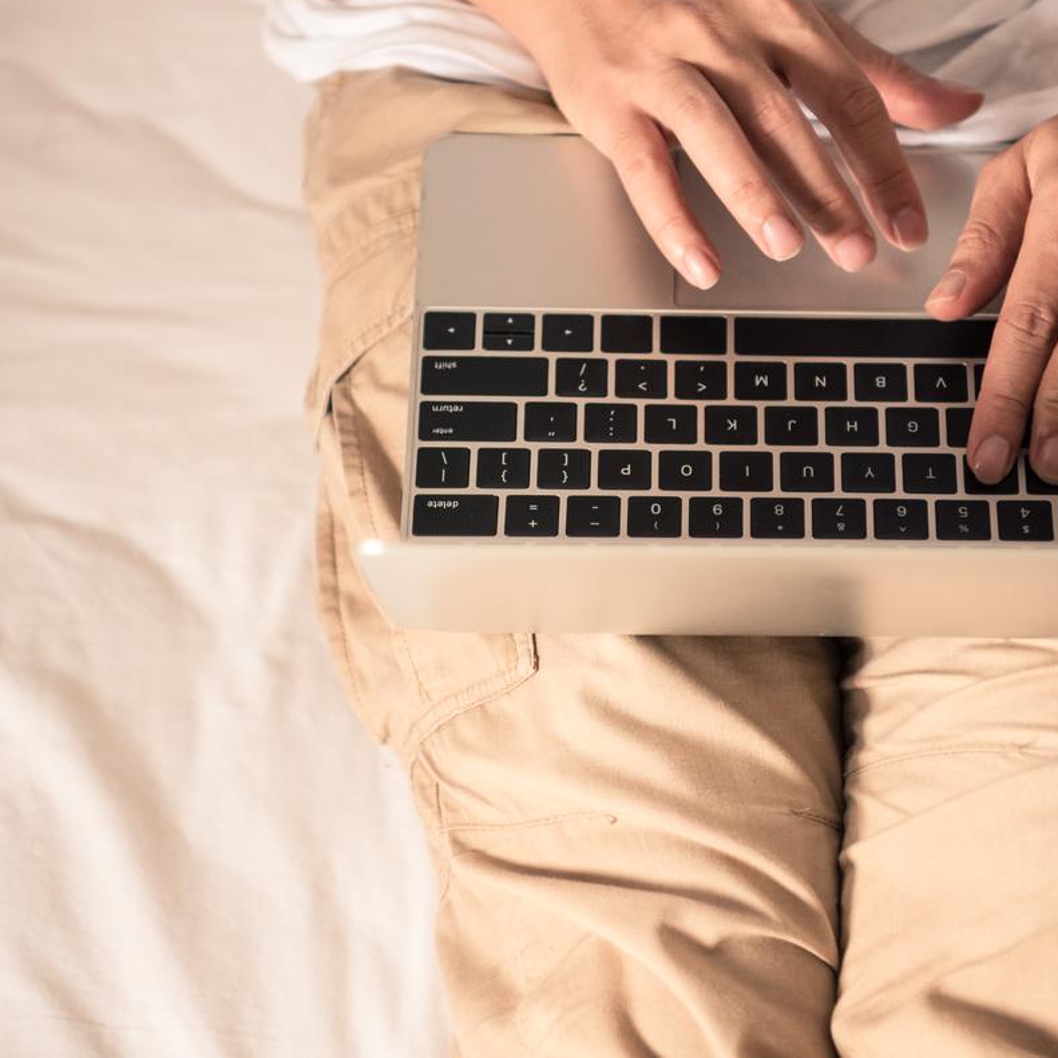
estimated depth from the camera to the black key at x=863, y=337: 559 mm.
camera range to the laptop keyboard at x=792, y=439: 543 mm.
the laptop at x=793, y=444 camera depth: 542 mm.
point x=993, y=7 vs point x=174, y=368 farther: Point x=174, y=368.
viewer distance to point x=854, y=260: 548 mm.
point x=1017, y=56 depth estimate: 641 mm.
